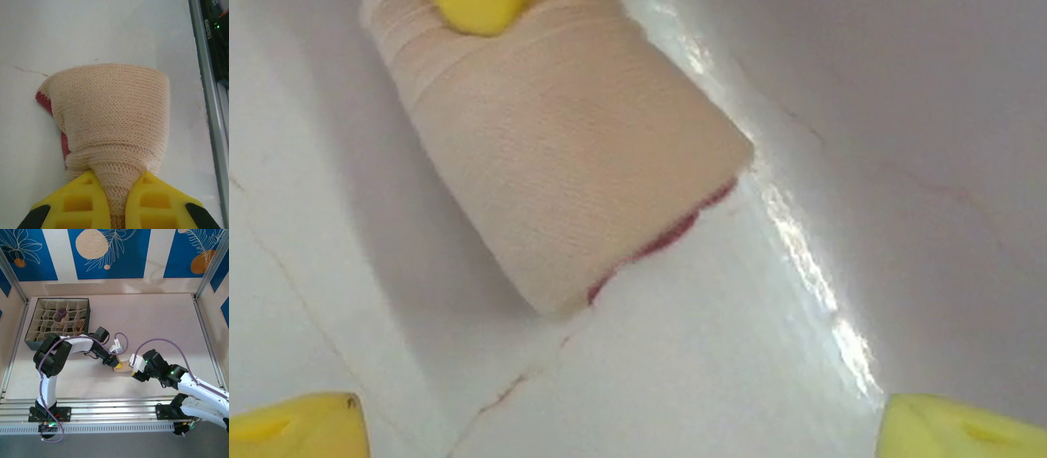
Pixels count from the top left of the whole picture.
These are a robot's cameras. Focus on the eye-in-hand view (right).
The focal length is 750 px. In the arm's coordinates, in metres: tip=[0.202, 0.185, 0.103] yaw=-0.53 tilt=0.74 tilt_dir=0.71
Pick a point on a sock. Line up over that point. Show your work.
Sock: at (569, 166)
Spot straight below the gripper: (515, 386)
Gap right in the image ≈ 0.001 m
Gap up in the image ≈ 0.044 m
Image right, in the arm's axes = (cos(yaw), sin(yaw)) = (cos(-0.53), sin(-0.53)) = (0.863, -0.506)
Image up, in the arm's axes = (-sin(yaw), cos(yaw)) = (0.506, 0.863)
Move = gap right × image right + gap up × image up = 0.001 × (0.863, -0.506) + 0.044 × (0.506, 0.863) = (0.023, 0.037) m
New position = tip + move = (0.202, 0.185) + (0.023, 0.037) = (0.225, 0.222) m
Distance to move = √(0.023² + 0.037²) = 0.044 m
Lined up to begin with (within 0.02 m)? 0.044 ≥ 0.02, so no
